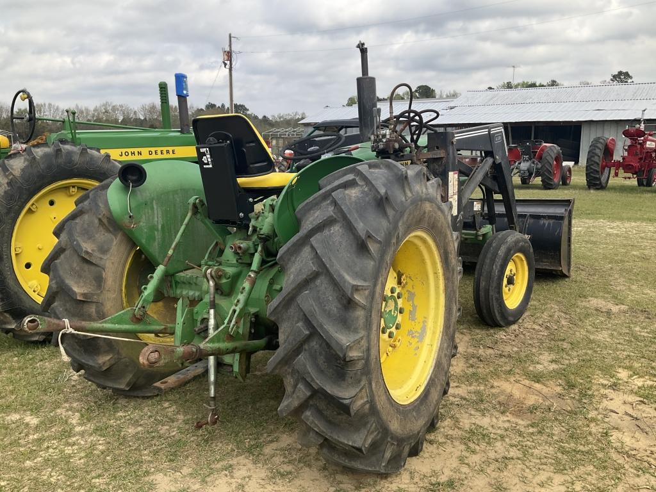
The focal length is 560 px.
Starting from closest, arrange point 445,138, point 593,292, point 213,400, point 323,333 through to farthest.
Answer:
point 323,333 → point 213,400 → point 445,138 → point 593,292

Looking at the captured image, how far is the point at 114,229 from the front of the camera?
3098 mm

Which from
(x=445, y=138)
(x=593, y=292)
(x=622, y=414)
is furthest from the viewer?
(x=593, y=292)

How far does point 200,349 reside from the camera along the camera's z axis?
2.48 metres

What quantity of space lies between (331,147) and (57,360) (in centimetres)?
251

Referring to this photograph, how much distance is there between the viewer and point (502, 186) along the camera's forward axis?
205 inches

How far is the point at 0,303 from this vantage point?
4359 millimetres

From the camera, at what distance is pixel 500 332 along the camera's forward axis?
177 inches

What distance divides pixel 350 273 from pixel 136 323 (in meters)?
1.31

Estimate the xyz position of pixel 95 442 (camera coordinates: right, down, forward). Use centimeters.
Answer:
(-121, 102, 292)

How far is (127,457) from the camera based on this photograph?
9.09ft

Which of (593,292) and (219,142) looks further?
(593,292)

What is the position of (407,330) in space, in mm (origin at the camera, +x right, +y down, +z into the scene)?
(409, 435, 2877)

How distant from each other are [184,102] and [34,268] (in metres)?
3.14

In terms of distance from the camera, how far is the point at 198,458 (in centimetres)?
275

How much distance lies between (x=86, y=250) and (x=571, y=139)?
88.9ft

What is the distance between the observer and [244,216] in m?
2.99

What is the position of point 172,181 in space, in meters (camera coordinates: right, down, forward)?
(-0.90, -0.37, 3.26)

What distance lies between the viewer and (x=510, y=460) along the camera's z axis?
270cm

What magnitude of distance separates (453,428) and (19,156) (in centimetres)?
384

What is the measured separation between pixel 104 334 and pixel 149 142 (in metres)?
3.93

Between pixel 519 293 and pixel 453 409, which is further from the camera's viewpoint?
pixel 519 293
